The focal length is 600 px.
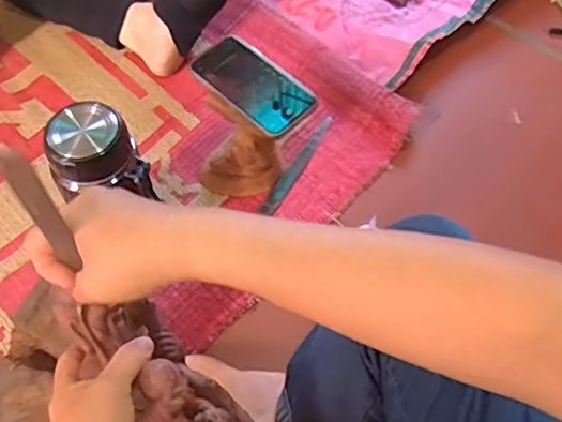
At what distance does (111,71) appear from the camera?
0.921m

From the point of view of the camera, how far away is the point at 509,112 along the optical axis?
2.964ft

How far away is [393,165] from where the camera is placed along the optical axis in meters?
0.856

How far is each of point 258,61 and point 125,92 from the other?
0.285 metres

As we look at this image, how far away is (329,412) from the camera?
49.9 centimetres

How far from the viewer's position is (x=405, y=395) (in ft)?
1.530

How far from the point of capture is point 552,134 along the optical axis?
90.2cm

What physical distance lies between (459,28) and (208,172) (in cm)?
44.5

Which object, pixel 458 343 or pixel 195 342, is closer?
pixel 458 343

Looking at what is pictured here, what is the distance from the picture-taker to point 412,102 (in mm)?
873

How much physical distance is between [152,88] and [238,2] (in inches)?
8.44

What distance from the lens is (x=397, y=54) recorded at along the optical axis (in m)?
0.914

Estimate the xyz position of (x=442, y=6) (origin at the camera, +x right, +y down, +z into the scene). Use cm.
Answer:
(25.9, -32.7, 98.4)

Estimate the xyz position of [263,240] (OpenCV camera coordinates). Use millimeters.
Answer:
(-10, 16, 335)

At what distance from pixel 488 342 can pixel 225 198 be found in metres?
0.522

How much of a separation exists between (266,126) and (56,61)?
45.6 cm

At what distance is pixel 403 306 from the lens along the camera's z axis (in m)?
0.329

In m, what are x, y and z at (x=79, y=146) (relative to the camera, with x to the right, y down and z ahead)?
(-0.210, -0.068, 0.619)

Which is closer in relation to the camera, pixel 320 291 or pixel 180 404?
pixel 320 291

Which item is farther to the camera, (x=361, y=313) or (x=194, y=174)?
(x=194, y=174)

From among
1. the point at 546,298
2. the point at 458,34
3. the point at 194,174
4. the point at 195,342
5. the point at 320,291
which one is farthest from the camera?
the point at 458,34

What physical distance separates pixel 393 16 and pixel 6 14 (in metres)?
0.634

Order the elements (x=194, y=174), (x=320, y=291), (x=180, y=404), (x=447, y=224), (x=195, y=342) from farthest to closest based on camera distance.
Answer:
(x=194, y=174), (x=195, y=342), (x=447, y=224), (x=180, y=404), (x=320, y=291)
